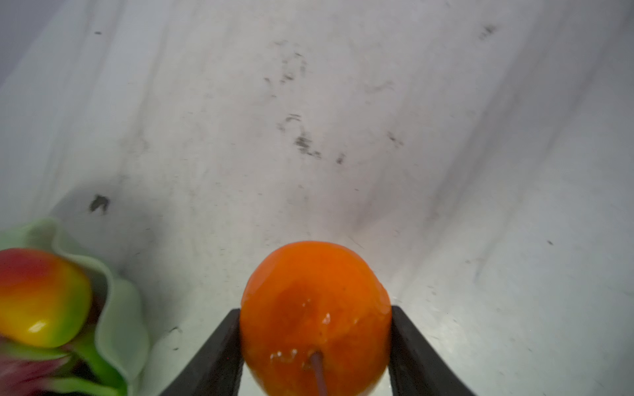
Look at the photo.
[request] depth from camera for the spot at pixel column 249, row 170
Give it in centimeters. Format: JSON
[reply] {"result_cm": 20.8}
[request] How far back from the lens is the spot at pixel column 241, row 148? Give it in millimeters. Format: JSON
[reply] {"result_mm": 212}
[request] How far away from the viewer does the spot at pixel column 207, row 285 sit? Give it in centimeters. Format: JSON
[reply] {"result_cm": 21.1}
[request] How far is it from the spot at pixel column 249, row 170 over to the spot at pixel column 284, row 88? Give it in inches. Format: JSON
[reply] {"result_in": 3.0}
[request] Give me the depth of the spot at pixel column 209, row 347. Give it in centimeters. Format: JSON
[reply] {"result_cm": 7.2}
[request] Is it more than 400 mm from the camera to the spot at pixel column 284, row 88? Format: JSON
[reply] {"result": false}
